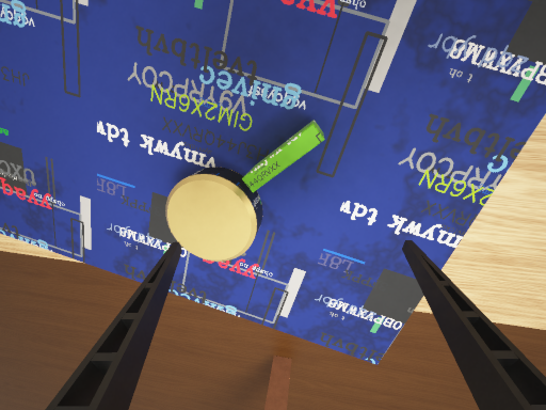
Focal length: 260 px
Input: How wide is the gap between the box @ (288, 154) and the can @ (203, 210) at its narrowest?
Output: 0.5 in.
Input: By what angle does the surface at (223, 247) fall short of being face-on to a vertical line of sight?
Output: 0 degrees.
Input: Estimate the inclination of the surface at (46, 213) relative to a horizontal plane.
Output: 0 degrees.
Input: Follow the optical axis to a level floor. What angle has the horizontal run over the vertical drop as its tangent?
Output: 23 degrees.
